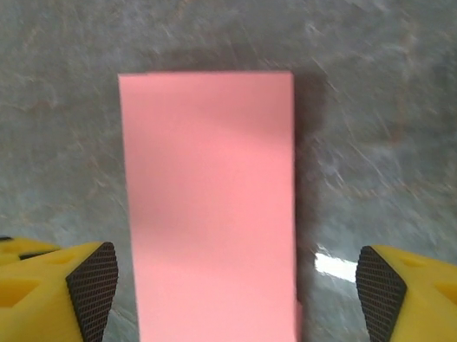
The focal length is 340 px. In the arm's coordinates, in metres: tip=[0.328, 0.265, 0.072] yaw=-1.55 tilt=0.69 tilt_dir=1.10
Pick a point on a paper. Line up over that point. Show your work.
Paper: pixel (206, 204)
Where the gripper would land: (314, 203)
Error right in the image ≈ -0.043 m
Error up in the image ≈ -0.006 m
Image right, in the arm's axes = (cos(yaw), sin(yaw)) = (cos(-1.55), sin(-1.55)) = (0.021, -1.000)
Image up, in the arm's axes = (-sin(yaw), cos(yaw)) = (1.000, 0.021)
Move = error right · image right + error up · image up = -0.043 · (0.021, -1.000) + (-0.006) · (1.000, 0.021) = (-0.007, 0.043) m
Goal = tip + move = (0.328, 0.265) + (-0.007, 0.043) = (0.321, 0.308) m
Distance to move = √((-0.007)² + 0.043²) = 0.044 m
Lined up already (within 0.02 m)? 0.044 ≥ 0.02, so no
